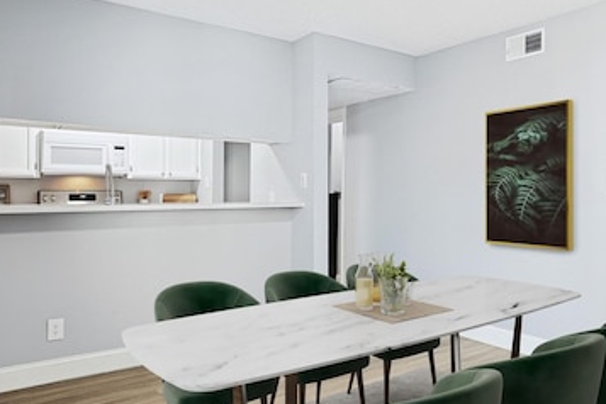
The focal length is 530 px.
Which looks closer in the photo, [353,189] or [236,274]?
[236,274]

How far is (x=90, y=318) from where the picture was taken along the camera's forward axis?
381 cm

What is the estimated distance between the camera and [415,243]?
192 inches

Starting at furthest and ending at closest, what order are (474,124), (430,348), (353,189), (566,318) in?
(353,189), (474,124), (566,318), (430,348)

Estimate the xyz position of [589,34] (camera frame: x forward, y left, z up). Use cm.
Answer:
(336, -197, 115)

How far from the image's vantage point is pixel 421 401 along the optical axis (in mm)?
1106

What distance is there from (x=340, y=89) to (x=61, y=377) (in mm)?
3131

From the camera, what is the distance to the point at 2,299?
355 cm

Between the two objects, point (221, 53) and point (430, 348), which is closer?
point (430, 348)

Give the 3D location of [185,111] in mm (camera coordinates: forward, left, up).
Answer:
(4111, 845, 681)

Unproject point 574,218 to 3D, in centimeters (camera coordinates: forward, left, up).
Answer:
(351, -193, -11)

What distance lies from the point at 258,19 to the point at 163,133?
110cm

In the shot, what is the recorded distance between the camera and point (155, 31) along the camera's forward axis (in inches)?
157

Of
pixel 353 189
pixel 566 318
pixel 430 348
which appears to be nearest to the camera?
pixel 430 348

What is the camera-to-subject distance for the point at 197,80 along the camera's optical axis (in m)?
4.16

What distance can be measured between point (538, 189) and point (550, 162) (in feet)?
0.73

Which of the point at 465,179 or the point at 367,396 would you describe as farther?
the point at 465,179

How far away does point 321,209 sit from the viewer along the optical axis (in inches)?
172

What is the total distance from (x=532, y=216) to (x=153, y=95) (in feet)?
9.54

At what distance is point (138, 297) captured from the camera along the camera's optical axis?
3.99 metres

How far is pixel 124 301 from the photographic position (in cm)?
394

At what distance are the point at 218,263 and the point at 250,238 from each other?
328 millimetres

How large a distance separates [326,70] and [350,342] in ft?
9.89
